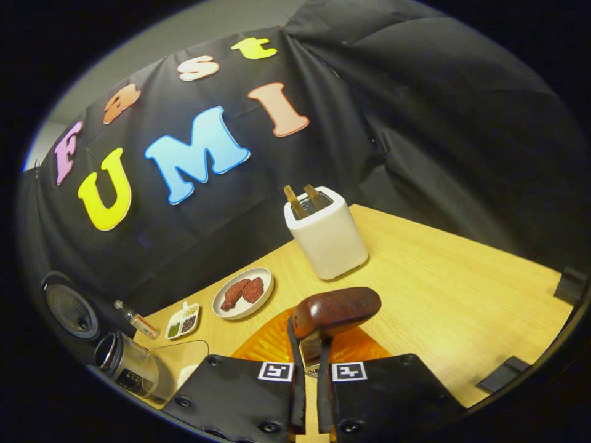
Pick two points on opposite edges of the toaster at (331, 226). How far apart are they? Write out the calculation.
Real size ~ 11.3 cm
Edges: (298, 243), (352, 216)
Size in pixels = sqrt((352 - 298)**2 + (243 - 216)**2) = 60 px
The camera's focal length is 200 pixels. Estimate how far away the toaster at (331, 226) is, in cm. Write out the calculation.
Depth = focal length * real size / size in pixels = 200 * 11.3 / 60 = 37.7 cm
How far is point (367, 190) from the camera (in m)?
0.873
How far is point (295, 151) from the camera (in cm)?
75.0
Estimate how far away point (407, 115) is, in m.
0.549
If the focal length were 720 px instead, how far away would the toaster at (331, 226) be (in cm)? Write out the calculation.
Depth = focal length * real size / size in pixels = 720 * 11.3 / 60 = 135.6 cm
